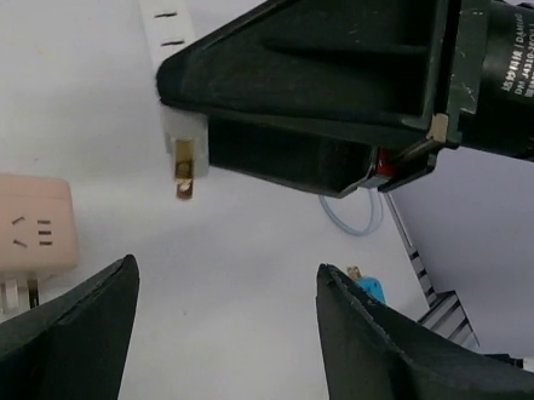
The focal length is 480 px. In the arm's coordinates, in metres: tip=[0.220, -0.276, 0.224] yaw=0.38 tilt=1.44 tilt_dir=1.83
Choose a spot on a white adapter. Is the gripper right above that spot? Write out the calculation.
White adapter: at (167, 22)
Going straight down, the gripper lands at: (1, 368)
Error right in the picture: about -0.038 m (as if seen from straight overhead; perspective puts the point's pixel right of the landing spot)
Error up in the picture: about 0.075 m
Picture right, in the arm's axes = (cos(yaw), sin(yaw)) = (cos(0.38), sin(0.38)) = (0.929, 0.371)
Picture up, in the arm's axes = (-sin(yaw), cos(yaw)) = (-0.371, 0.929)
Move = error right * picture right + error up * picture up = -0.038 * (0.929, 0.371) + 0.075 * (-0.371, 0.929) = (-0.063, 0.056) m
New position = tip + move = (0.220, -0.276) + (-0.063, 0.056) = (0.157, -0.220) m
Length of the move = sqrt((-0.063)^2 + 0.056^2) = 0.084 m
Lined up (within 0.02 m)? 0.084 >= 0.02, so no
